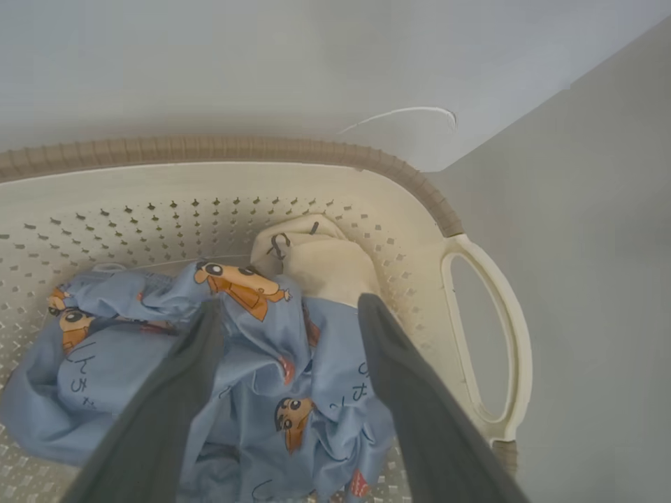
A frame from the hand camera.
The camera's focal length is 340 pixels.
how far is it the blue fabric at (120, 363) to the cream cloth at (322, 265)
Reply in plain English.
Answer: Somewhere around 0.133 m.
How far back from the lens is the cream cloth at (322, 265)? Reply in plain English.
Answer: 0.227 m.
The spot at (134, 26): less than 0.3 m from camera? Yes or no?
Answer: Yes.
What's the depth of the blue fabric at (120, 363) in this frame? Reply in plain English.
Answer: It's roughly 0.178 m from the lens.
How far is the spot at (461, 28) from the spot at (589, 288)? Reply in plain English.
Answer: That's roughly 0.408 m.
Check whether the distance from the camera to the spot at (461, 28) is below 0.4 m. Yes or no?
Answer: Yes.
